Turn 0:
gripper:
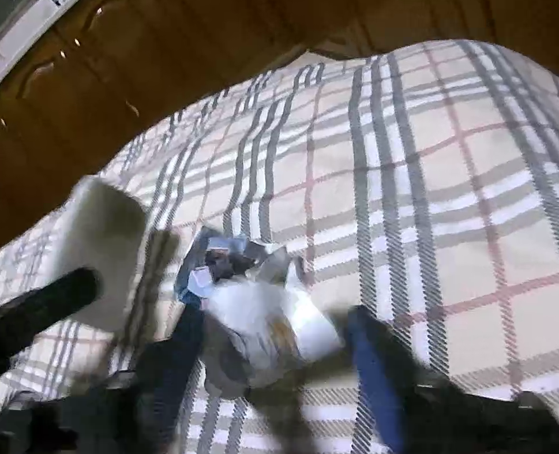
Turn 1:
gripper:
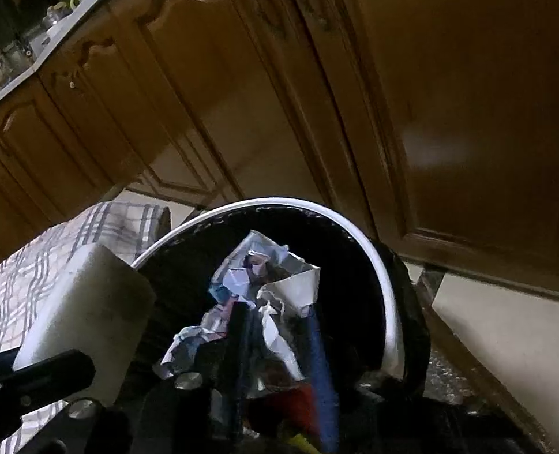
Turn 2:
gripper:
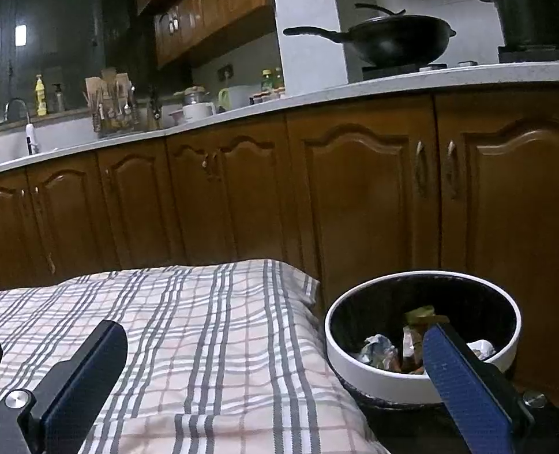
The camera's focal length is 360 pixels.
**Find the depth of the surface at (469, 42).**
About 98.1 centimetres

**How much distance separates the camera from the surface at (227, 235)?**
About 140.7 centimetres

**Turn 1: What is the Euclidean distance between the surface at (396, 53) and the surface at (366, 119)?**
About 12.9 centimetres

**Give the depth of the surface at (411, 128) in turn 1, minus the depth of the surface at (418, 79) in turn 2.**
-14.0 centimetres

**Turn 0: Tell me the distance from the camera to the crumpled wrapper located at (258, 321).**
About 11.3 centimetres

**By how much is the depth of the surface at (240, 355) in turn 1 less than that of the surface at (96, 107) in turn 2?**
166.2 centimetres

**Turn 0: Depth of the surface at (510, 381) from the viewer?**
About 8.6 centimetres

